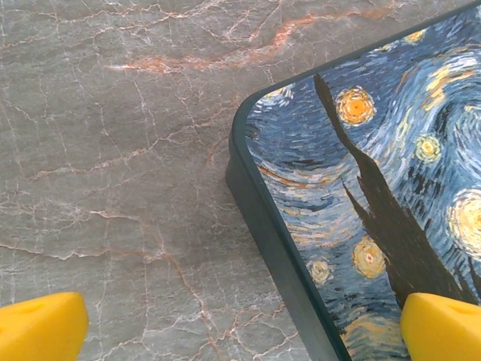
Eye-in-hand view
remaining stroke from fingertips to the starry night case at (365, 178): 0.8 in.
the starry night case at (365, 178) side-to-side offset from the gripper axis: Right by 1.4 in.
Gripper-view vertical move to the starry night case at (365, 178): Up.
